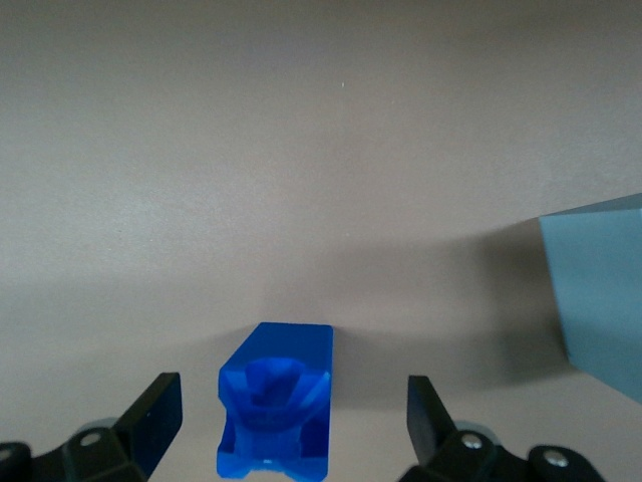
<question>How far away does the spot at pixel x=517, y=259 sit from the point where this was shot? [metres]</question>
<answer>0.229 metres</answer>
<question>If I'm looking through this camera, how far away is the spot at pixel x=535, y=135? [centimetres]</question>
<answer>22.7 centimetres</answer>
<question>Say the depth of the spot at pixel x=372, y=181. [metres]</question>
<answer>0.231 metres</answer>
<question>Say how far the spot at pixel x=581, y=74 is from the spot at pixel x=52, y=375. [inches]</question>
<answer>14.6 inches</answer>
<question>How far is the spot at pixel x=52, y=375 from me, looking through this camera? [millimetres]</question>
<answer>240 millimetres</answer>
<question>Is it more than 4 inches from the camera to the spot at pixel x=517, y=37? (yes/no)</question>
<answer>yes</answer>
